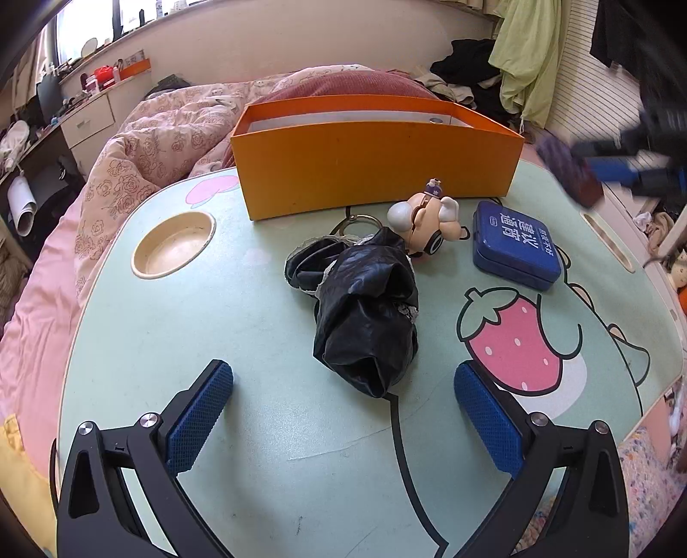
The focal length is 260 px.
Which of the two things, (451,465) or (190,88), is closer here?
(451,465)

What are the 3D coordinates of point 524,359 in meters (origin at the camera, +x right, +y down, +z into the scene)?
(0.099, 0.039, 0.115)

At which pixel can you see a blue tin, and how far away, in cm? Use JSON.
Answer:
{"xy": [515, 245], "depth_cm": 14.3}

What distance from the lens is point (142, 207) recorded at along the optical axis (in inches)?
8.44

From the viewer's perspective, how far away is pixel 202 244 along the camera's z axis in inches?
6.84

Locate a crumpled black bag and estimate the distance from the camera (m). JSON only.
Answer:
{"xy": [365, 309], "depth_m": 0.092}

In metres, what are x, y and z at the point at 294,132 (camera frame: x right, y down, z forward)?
(-0.029, -0.095, 0.141)

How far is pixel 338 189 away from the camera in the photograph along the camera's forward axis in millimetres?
182

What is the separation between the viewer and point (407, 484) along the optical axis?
82 millimetres

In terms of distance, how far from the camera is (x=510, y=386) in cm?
10.7

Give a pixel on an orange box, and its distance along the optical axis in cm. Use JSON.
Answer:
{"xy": [378, 168], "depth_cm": 17.2}

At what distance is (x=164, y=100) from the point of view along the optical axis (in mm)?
524

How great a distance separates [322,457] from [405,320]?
0.07 metres

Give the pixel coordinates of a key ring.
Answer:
(375, 222)

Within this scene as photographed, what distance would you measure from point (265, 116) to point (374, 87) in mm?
142

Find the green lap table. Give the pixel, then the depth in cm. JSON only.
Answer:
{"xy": [215, 335], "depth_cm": 12.7}

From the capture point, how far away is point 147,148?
0.32 meters

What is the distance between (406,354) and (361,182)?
131mm

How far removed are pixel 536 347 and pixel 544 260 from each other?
5.9 centimetres

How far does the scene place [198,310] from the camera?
0.14 meters

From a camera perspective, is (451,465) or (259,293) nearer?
(451,465)

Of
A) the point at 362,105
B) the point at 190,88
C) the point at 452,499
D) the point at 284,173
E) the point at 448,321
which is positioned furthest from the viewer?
the point at 190,88
